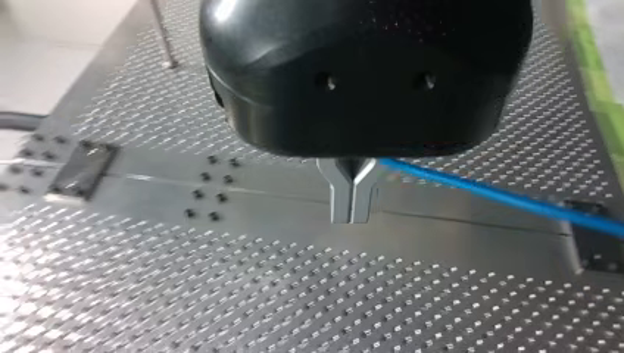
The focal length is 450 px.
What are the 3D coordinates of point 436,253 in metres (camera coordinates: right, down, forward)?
(0.135, 0.072, 0.506)

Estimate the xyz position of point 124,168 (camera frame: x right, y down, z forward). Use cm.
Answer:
(-24.9, -2.8, 57.9)

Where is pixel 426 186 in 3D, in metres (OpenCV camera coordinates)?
(0.139, -0.006, 0.571)

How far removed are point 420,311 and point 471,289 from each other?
65 millimetres

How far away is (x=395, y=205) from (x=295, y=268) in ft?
0.490

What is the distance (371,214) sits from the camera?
542mm

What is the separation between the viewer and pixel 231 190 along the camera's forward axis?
1.835ft

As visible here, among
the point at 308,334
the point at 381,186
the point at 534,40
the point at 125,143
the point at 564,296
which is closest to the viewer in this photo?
the point at 308,334

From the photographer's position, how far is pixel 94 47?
1.902 metres

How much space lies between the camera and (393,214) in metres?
0.542

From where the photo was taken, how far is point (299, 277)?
48.4 cm

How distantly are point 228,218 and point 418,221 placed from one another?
8.93 inches

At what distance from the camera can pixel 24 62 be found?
6.022 ft

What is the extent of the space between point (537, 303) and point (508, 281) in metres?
0.035

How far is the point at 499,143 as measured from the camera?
0.623 metres

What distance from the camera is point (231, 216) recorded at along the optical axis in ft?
1.752

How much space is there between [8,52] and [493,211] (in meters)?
2.106

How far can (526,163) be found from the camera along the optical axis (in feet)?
1.964

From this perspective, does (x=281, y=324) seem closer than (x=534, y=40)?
Yes

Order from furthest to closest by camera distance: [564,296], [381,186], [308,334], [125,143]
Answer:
1. [125,143]
2. [381,186]
3. [564,296]
4. [308,334]

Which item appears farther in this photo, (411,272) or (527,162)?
(527,162)

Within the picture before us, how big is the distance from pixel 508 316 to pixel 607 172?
0.899 ft
